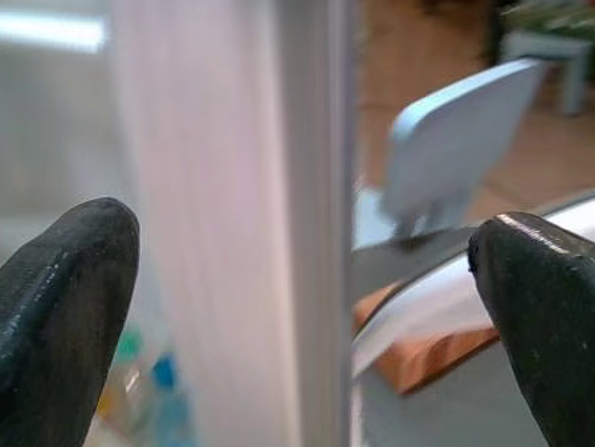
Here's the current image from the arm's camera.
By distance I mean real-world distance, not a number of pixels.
> Distance of point [411, 350] relative to point [464, 104]?
399 mm
> Find the depth of point [464, 104].
816 mm
> Now determine: point [224, 378] or point [411, 350], which is farther from the camera?
point [411, 350]
> point [489, 158] further from lens than point [551, 291]
Reply YES or NO.
YES
> How much distance separates the camera from point [582, 398]?
75 mm
